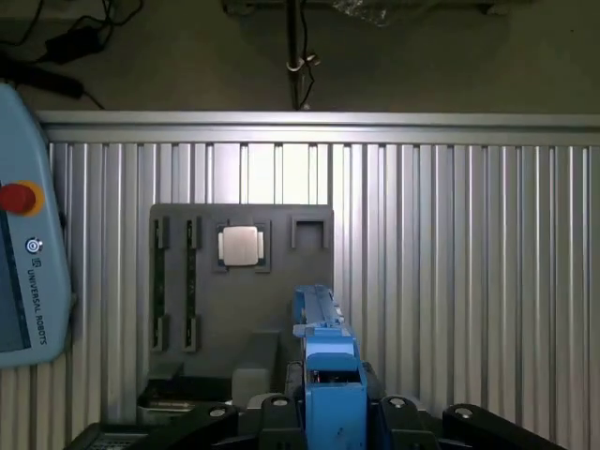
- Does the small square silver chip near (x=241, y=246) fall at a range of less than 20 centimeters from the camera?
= No
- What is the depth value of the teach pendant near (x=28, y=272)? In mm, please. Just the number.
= 380
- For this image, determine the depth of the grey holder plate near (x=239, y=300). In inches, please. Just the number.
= 16.1
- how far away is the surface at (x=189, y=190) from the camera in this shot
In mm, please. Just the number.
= 419
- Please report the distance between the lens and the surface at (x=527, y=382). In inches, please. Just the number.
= 16.5
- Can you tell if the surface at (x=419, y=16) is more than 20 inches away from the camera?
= Yes
